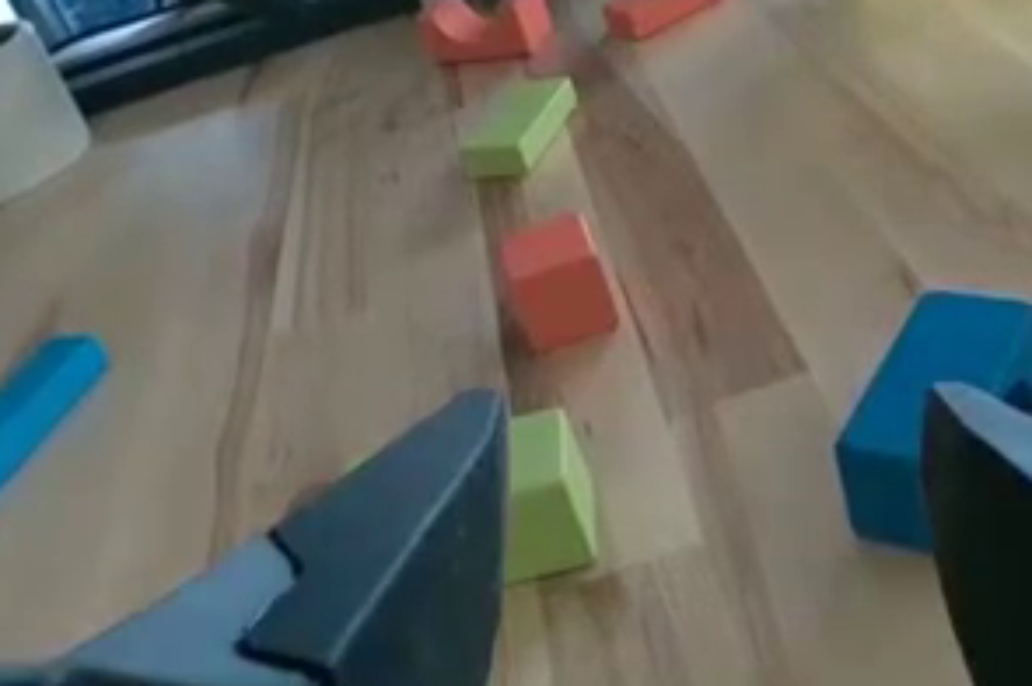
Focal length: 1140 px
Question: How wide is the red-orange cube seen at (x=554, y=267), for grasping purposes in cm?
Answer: 3.1

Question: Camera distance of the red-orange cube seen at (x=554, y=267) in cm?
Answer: 36.1

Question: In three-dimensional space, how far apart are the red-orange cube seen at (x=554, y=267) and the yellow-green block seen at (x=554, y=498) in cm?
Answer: 9.8

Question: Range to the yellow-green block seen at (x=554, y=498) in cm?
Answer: 28.0

